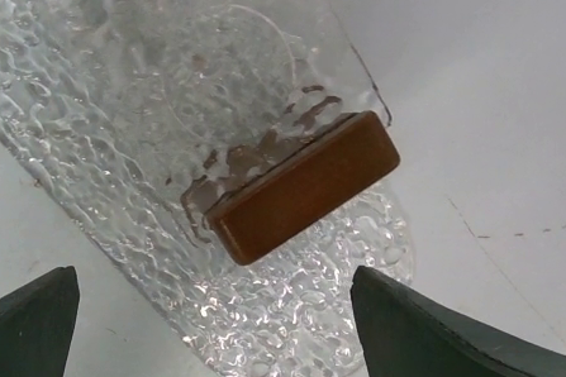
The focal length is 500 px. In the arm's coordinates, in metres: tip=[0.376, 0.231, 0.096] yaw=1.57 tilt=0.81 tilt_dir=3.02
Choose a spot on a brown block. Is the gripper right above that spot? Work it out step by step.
Brown block: at (353, 154)
Going straight down, the gripper lands at: (193, 246)
Error right in the picture ~ 0.041 m
Error up in the picture ~ 0.037 m
Picture right, in the arm's axes = (cos(yaw), sin(yaw)) = (cos(1.57), sin(1.57)) = (0.001, 1.000)
Picture up, in the arm's axes = (-sin(yaw), cos(yaw)) = (-1.000, 0.001)
Move = error right * picture right + error up * picture up = 0.041 * (0.001, 1.000) + 0.037 * (-1.000, 0.001) = (-0.037, 0.041) m
New position = tip + move = (0.376, 0.231) + (-0.037, 0.041) = (0.339, 0.272) m
Length of the move = sqrt((-0.037)**2 + 0.041**2) = 0.055 m
Lined up (within 0.02 m)? 0.055 >= 0.02, so no
